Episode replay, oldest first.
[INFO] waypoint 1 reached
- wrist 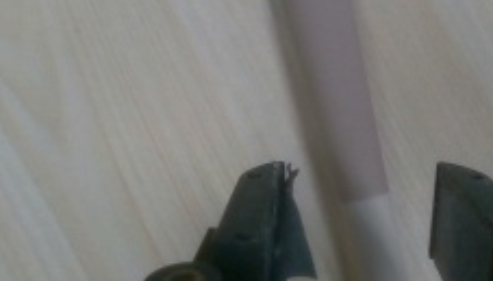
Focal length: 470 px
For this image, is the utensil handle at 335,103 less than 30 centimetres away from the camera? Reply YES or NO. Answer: YES
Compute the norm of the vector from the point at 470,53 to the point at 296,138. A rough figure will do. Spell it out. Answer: seven centimetres
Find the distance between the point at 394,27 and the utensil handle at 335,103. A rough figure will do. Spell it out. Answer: four centimetres
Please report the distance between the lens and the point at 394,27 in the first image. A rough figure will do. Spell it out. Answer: sixteen centimetres
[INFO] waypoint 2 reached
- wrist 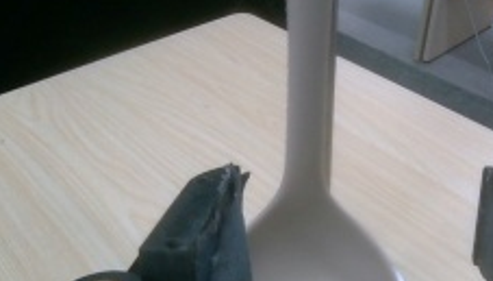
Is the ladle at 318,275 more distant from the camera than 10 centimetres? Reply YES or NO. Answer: YES
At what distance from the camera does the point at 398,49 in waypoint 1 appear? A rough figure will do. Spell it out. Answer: sixteen centimetres
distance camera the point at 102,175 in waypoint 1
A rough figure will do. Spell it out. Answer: fifteen centimetres
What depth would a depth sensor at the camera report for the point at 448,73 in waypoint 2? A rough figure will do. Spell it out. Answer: one hundred ninety-five centimetres
